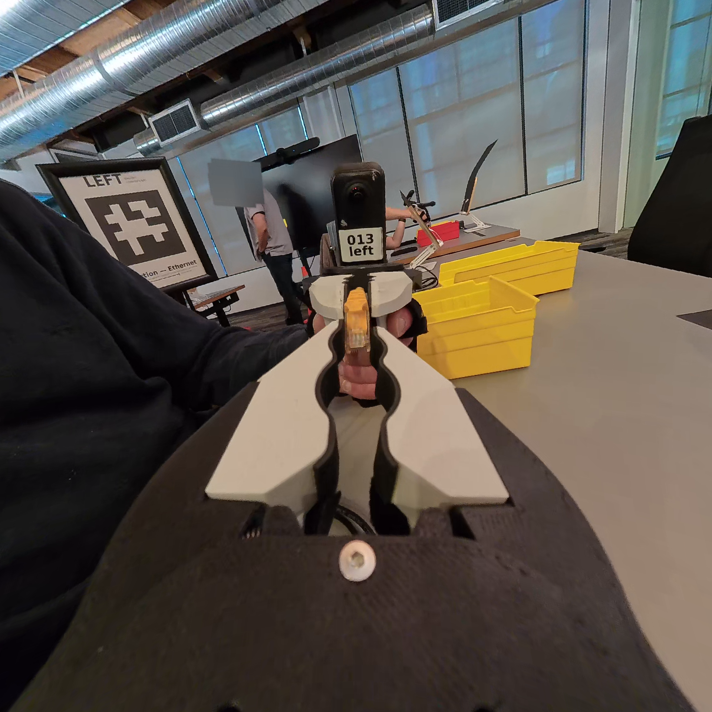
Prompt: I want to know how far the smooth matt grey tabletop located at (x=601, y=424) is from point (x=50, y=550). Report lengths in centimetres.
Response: 52.3cm

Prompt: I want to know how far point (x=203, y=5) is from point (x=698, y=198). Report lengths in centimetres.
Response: 359.4cm

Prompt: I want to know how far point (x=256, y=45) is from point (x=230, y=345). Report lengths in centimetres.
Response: 484.5cm

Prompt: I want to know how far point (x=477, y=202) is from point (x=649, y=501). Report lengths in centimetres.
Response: 529.8cm

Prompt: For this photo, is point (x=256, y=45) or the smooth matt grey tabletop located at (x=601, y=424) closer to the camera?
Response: The smooth matt grey tabletop located at (x=601, y=424)

